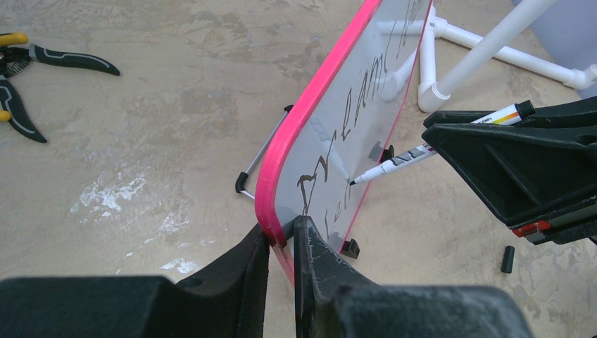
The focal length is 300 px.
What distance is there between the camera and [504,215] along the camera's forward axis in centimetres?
19.5

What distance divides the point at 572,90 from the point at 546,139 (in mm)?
655

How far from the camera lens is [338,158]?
0.186 meters

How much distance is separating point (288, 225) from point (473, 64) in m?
0.393

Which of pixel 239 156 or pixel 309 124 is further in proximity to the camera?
pixel 239 156

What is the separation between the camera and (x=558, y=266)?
1.479 ft

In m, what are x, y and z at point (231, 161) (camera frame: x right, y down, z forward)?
(-0.093, -0.013, 0.390)

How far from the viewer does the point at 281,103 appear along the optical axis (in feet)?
1.452

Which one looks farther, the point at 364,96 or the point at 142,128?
the point at 142,128

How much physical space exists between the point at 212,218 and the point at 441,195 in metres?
0.326

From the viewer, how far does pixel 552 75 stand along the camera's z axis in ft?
2.011

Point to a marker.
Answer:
[422,148]

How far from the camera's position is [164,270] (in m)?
0.325

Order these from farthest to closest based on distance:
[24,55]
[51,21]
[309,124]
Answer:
[51,21] > [24,55] > [309,124]

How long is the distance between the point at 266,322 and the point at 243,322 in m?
0.297

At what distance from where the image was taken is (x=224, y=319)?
48 millimetres

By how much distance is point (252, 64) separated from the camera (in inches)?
17.99

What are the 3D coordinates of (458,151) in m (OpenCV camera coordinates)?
(0.101, -0.013, 0.195)
